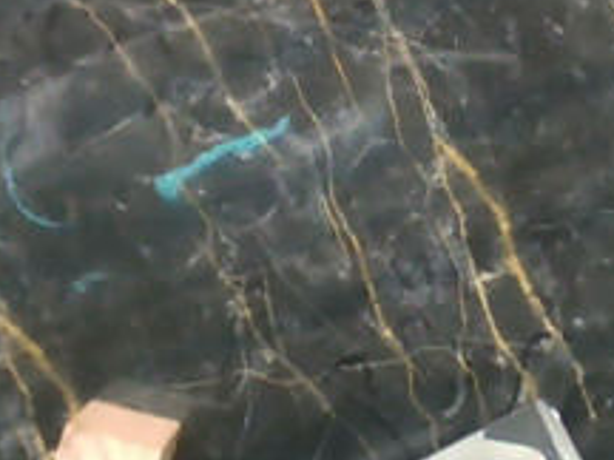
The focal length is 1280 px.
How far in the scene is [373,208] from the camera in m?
0.399

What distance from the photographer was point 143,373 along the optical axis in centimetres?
41.0

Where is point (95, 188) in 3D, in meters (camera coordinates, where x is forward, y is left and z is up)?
(0.405, 0.064, 0.013)

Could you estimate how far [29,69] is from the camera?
402mm

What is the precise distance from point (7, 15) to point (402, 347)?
15.6 centimetres

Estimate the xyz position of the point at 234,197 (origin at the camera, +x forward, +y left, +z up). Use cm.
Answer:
(40.2, 2.2, 1.0)

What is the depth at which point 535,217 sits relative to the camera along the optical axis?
1.295ft

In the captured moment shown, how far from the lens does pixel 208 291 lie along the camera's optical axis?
40.6 cm

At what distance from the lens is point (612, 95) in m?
0.389

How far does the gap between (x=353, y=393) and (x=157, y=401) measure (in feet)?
0.200

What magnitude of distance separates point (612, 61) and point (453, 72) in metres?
0.049

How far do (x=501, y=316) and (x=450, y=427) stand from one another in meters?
0.039

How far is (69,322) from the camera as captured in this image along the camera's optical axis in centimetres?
41.0

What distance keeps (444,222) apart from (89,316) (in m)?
0.113

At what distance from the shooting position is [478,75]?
39.1 cm

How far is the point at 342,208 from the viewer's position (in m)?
0.400

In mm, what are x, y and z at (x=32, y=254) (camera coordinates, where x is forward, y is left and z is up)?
(409, 83, -7)
